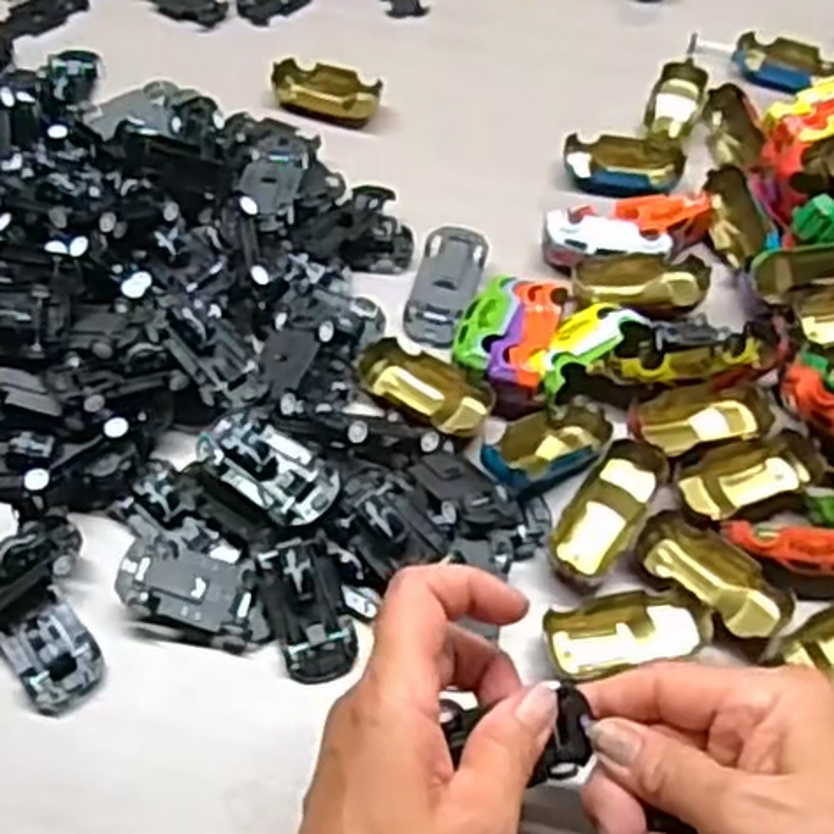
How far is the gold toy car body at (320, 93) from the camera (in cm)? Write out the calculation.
Opposite edges: (270, 78), (379, 107)
Physical size ≈ 6.6 cm
Size in pixels = √((379 - 270)² + (107 - 78)²) = 113 px
Focal length ≈ 1070 px
Distance = focal length × physical size / size in pixels = 1070 × 6.6 / 113 = 62.5 cm
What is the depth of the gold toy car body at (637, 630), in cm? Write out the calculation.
Opposite edges: (546, 648), (707, 613)
Physical size ≈ 6.5 cm
Size in pixels = √((707 - 546)² + (648 - 613)²) = 165 px
Distance = focal length × physical size / size in pixels = 1070 × 6.5 / 165 = 42.2 cm
